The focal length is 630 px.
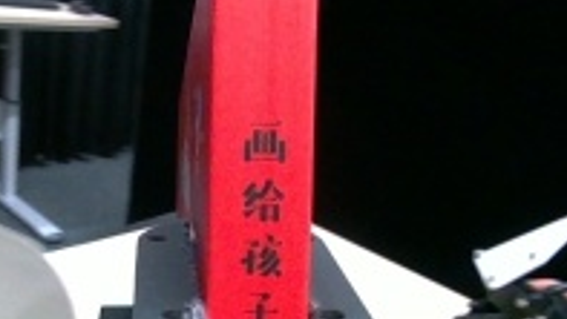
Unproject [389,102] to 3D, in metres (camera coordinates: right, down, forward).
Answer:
(0.262, -0.142, 1.692)

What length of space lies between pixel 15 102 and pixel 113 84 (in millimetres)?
776

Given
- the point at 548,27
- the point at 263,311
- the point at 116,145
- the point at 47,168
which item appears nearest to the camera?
the point at 263,311

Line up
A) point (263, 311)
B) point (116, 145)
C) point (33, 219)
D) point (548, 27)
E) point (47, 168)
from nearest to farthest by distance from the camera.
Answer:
1. point (263, 311)
2. point (548, 27)
3. point (33, 219)
4. point (47, 168)
5. point (116, 145)

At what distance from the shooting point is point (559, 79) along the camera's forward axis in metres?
1.411

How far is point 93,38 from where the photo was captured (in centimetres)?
276.6

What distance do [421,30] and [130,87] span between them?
5.719 feet

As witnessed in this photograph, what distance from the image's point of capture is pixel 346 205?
179.1 cm

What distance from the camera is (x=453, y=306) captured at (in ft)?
2.316

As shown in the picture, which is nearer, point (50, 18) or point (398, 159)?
point (398, 159)

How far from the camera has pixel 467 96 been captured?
1548mm

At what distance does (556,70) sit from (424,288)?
2.779 feet

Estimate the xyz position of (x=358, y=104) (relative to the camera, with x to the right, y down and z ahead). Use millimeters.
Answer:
(191, -141, 1757)

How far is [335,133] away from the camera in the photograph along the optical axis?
1.813m

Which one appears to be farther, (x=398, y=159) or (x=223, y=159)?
(x=398, y=159)

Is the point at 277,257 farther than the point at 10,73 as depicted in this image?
No

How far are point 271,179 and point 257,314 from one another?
0.015 meters

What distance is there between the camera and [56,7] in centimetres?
195.3

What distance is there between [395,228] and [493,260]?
1.142 metres

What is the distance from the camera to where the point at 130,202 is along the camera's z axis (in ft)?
6.110

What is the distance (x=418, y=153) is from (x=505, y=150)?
0.693ft

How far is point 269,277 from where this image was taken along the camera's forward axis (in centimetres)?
6.8

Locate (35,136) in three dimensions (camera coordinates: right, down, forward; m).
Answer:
(-1.113, -0.112, 2.710)
